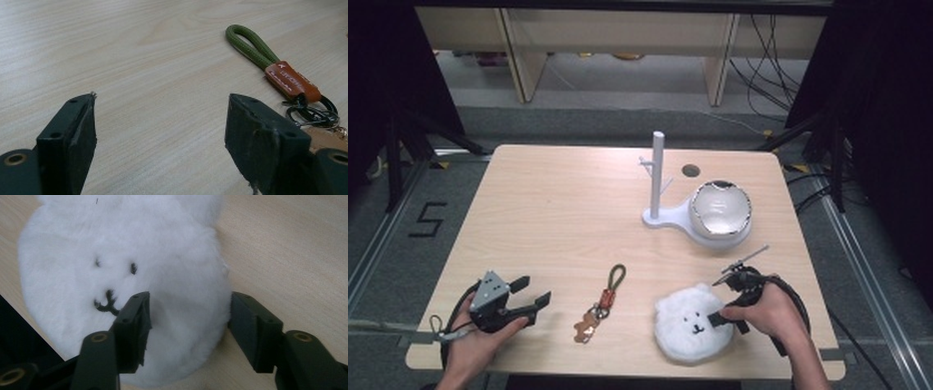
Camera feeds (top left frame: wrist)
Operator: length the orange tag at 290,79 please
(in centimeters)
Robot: 4.1
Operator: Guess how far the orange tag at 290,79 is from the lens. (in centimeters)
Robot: 18.0
